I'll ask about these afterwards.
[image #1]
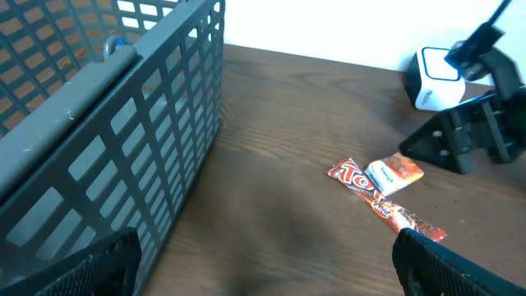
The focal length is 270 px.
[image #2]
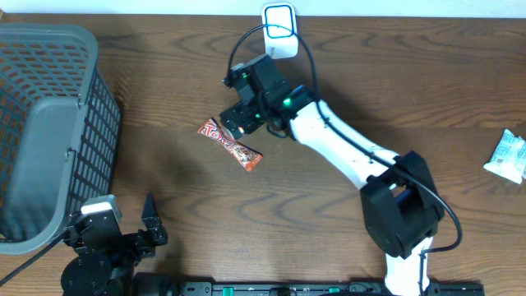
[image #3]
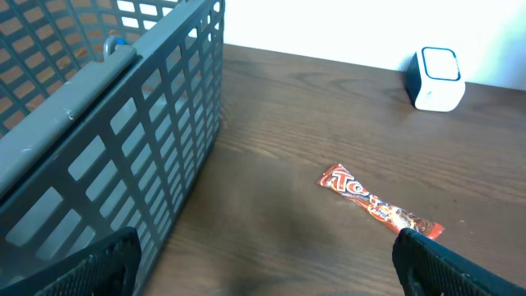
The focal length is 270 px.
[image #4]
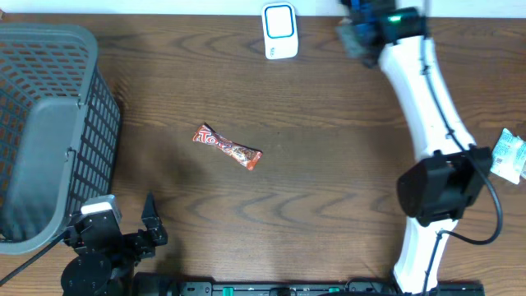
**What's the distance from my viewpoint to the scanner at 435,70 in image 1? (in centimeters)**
52.8

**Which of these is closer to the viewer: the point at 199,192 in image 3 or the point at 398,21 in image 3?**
point at 199,192 in image 3

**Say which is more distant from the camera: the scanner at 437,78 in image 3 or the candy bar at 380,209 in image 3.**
scanner

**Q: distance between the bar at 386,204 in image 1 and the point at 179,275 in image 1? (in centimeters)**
29.8

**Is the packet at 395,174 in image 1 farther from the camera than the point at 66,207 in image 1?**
Yep.

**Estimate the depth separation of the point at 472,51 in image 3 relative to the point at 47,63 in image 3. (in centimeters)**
21.0

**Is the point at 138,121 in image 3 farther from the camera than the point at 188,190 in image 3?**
Nope.

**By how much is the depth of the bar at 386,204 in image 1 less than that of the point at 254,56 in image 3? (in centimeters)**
27.3

